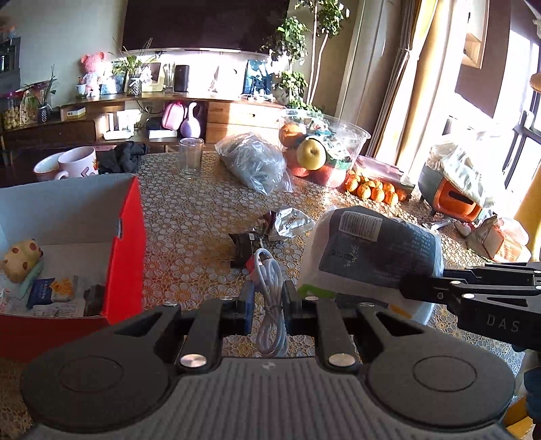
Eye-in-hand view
From the camera's point of view, is the open red cardboard box at 125,257 more than 9cm away?
a: No
b: Yes
=> b
Depth to the spot at 137,26, please.
a: 123.3cm
b: 204.7cm
c: 339.8cm
d: 74.3cm
=> a
What distance is there between the open red cardboard box at 125,257 and the spot at 177,110?
a: 67.3cm
b: 253.5cm
c: 104.7cm
d: 162.9cm
=> d
